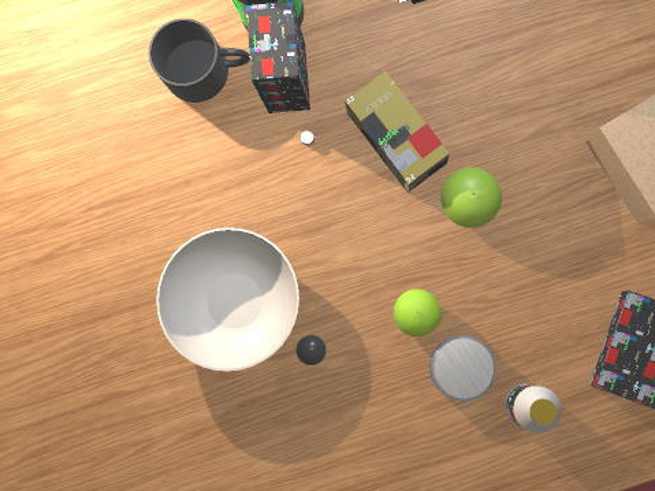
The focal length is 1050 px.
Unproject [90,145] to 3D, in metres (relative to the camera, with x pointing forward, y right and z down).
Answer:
(1.457, -0.325, -0.137)

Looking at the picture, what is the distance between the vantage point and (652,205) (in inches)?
51.48

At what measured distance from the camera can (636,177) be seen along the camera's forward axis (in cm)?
131.2

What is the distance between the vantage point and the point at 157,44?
139.5 cm

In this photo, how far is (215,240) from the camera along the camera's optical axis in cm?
139.5

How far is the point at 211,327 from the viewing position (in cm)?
141.6

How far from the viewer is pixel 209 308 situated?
4.662 feet

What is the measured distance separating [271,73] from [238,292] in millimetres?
315

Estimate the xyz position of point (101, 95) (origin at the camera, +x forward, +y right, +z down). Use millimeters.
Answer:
(1464, -312, -208)

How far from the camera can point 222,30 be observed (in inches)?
57.57

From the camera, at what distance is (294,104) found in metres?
1.41

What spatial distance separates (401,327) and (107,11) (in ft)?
1.97

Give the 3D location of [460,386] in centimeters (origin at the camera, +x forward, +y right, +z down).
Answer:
(136.0, 17.1, 18.2)

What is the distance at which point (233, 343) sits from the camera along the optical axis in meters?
1.41
